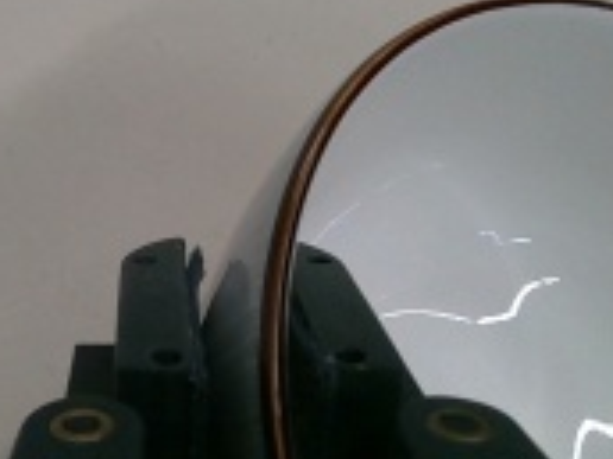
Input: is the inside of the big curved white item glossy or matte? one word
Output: Glossy
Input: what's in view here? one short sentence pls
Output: A white, brown-rimmed bowl or similar dish is between two dark gripper fingers.
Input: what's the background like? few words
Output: Plain pale greyish surface
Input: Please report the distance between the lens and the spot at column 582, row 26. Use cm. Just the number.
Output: 10.5
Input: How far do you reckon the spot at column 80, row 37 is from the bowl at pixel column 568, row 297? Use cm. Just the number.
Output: 9.9
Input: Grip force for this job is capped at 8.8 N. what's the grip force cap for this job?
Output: 8.8 N
